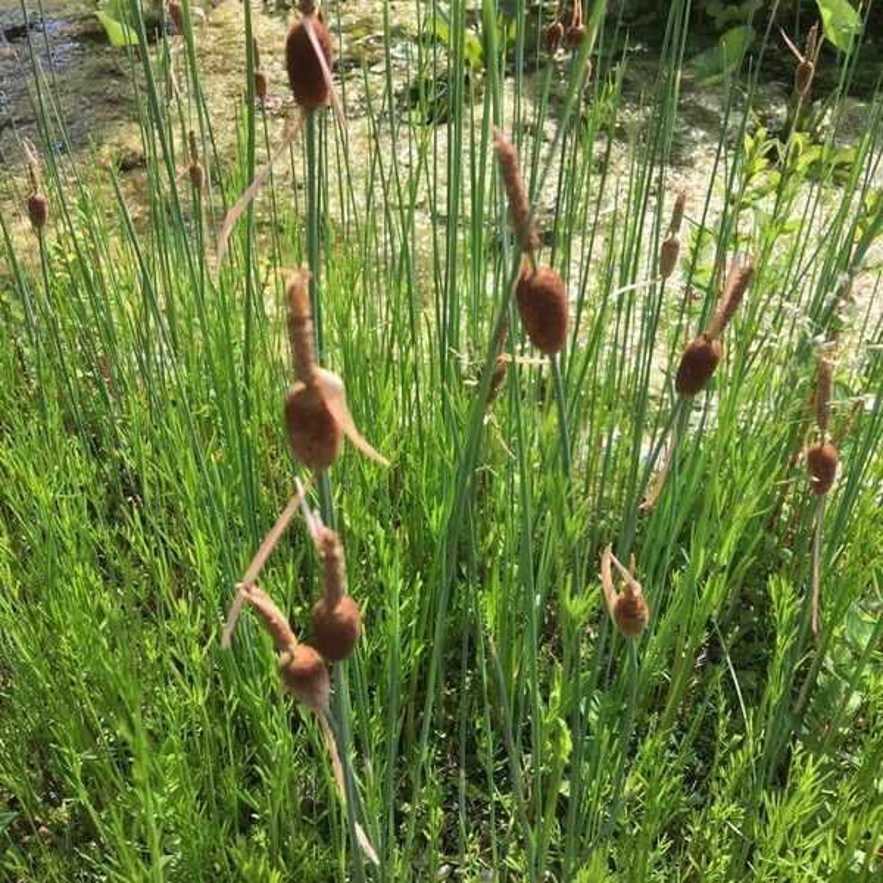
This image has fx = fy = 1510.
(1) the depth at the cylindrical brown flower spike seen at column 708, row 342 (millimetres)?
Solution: I'd estimate 600 mm.
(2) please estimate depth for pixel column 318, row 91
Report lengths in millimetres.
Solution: The camera is 517 mm from pixel column 318, row 91.
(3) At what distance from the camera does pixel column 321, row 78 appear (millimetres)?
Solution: Maybe 513 mm.
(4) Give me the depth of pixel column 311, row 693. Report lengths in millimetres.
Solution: Estimated at 538 mm.
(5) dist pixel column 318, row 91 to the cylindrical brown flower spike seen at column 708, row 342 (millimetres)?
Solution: Approximately 188 mm.
